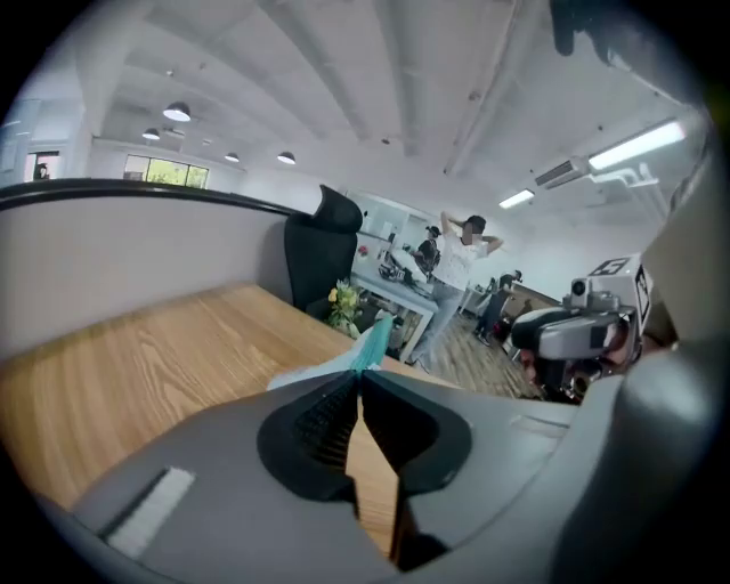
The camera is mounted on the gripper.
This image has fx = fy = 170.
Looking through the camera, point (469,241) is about 52.6 in away.
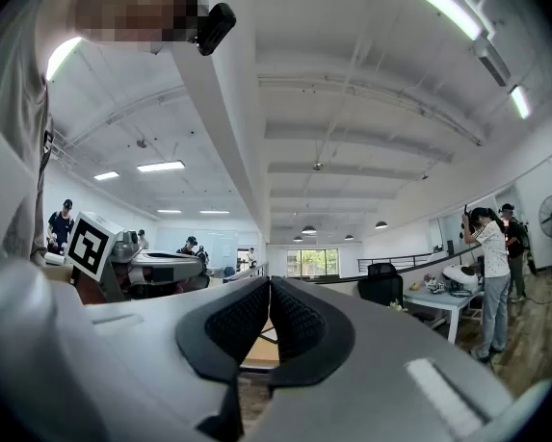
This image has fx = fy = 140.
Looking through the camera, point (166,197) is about 214.7 in away.
